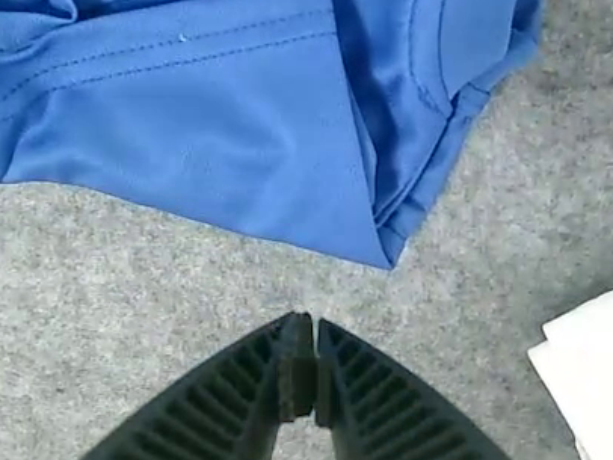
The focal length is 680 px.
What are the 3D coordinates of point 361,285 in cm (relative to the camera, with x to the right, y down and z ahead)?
(1.9, 1.9, 23.5)

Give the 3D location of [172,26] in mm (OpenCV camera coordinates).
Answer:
(-38, -59, 199)

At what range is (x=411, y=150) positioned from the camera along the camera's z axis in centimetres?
20.9

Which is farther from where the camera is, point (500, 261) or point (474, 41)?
point (500, 261)

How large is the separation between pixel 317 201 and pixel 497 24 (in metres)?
0.073

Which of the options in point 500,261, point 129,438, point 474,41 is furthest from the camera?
point 500,261

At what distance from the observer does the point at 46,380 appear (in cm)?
25.2

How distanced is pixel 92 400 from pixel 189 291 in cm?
5.6

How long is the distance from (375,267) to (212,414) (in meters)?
0.143

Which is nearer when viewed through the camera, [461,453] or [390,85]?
[461,453]

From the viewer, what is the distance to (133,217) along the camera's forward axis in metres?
0.231

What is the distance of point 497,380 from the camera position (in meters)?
0.245

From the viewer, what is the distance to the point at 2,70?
204mm

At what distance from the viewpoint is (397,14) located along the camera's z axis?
0.643 ft

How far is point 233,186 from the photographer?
0.212m

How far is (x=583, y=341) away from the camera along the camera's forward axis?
0.721ft

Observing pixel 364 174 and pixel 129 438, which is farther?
pixel 364 174

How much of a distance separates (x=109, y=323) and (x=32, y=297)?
0.088 ft

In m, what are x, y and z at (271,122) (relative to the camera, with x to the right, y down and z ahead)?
(-0.010, -0.032, 0.204)

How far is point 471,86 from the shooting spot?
0.662 feet

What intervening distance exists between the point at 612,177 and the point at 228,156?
12.5 centimetres

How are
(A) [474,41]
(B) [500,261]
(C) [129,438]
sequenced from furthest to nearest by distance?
(B) [500,261]
(A) [474,41]
(C) [129,438]

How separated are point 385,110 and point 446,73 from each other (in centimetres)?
2.2
